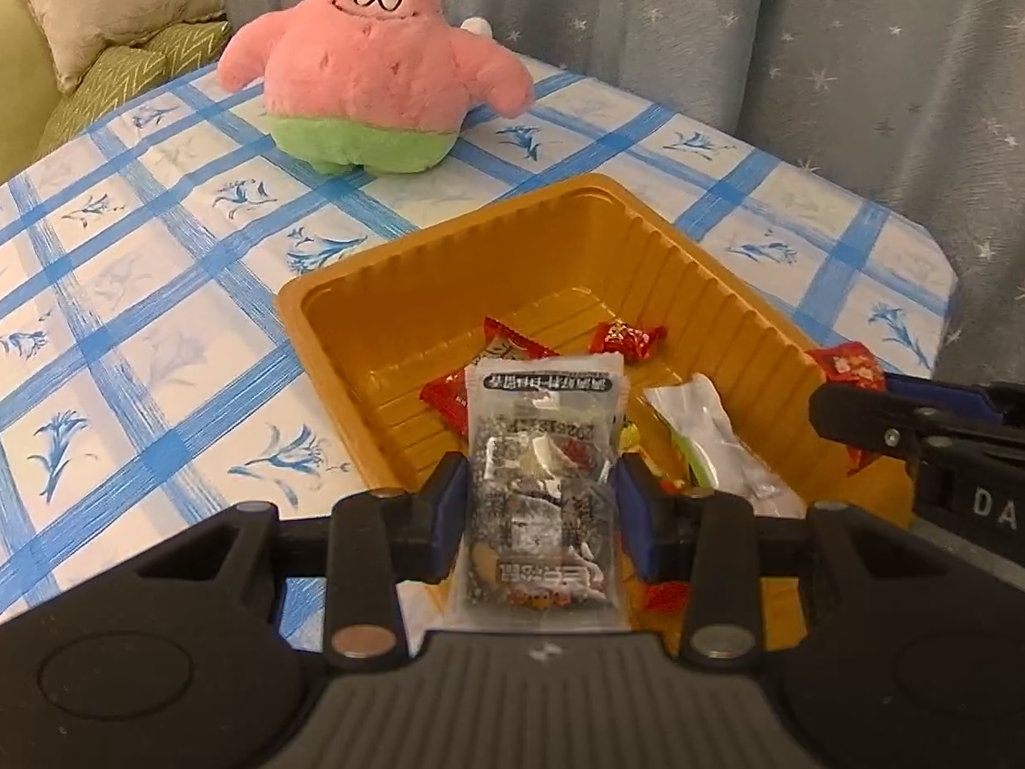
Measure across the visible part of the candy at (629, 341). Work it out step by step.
Physical span ≈ 3.7 cm
Edge pixels: (593, 337), (655, 345)
Span in pixels = √((655 − 593)² + (345 − 337)²) = 63 px
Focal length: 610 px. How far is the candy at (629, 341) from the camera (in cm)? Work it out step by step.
Depth = focal length × physical span ÷ span in pixels = 610 × 3.7 ÷ 63 = 35.8 cm
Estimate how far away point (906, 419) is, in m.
0.155
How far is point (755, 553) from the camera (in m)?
0.079
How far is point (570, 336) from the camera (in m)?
0.376
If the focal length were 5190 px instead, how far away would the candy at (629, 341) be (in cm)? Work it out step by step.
Depth = focal length × physical span ÷ span in pixels = 5190 × 3.7 ÷ 63 = 304.8 cm
